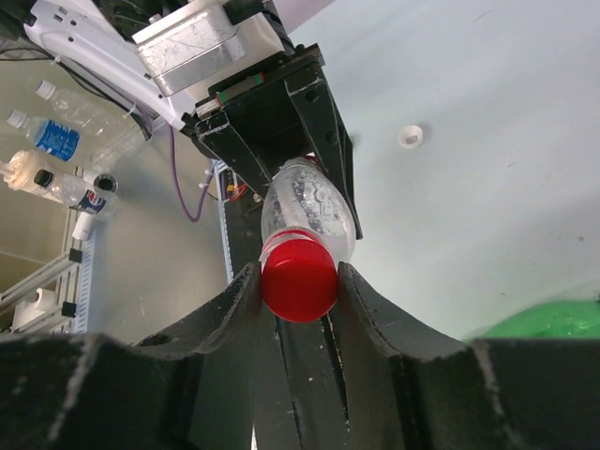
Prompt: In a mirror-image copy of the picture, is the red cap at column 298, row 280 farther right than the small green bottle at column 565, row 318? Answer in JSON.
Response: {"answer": "yes"}

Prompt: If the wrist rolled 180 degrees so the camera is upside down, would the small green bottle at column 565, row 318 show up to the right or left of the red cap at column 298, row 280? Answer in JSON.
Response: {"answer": "left"}

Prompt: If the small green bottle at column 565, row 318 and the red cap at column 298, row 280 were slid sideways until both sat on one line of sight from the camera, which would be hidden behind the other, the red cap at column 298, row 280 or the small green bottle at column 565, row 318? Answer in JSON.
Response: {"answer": "the small green bottle"}

